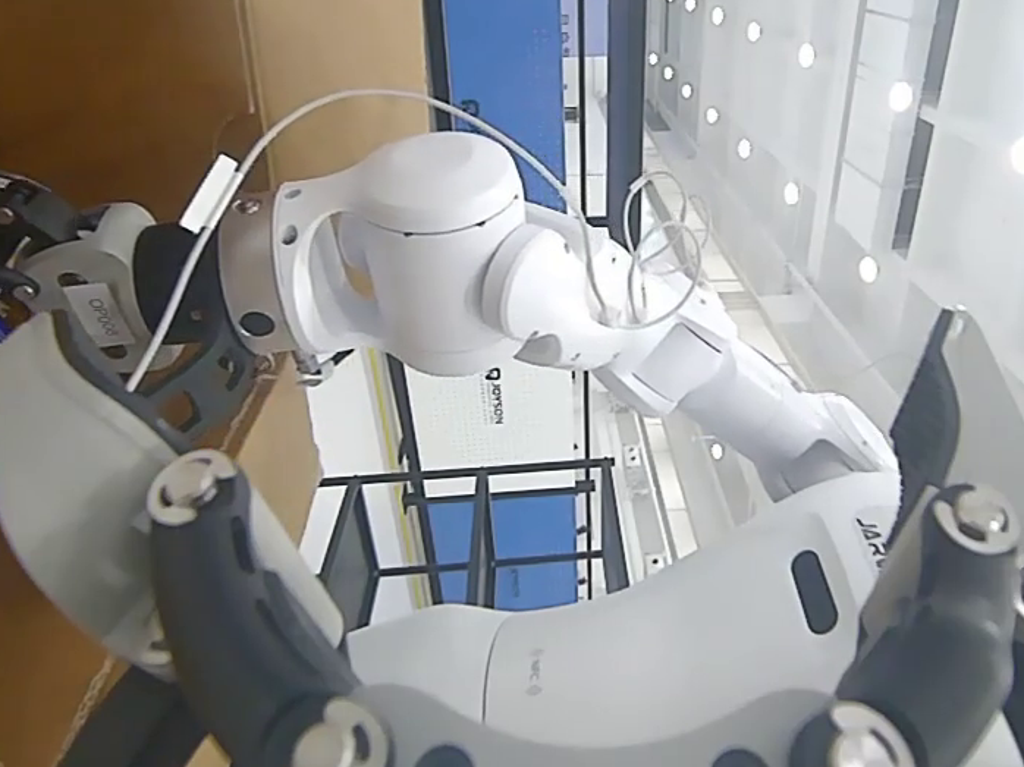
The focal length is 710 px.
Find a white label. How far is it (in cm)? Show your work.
Position in the image: (119, 336)
Endpoints: (84, 283), (115, 346)
Span in the image = √((115 − 84)² + (346 − 283)²) = 70 px
Actual span ≈ 3.1 cm
Depth = focal length × actual span / span in the image = 710 × 3.1 / 70 = 31.4 cm
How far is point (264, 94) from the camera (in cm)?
39.2
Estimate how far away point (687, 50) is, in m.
7.148
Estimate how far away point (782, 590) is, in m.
0.526
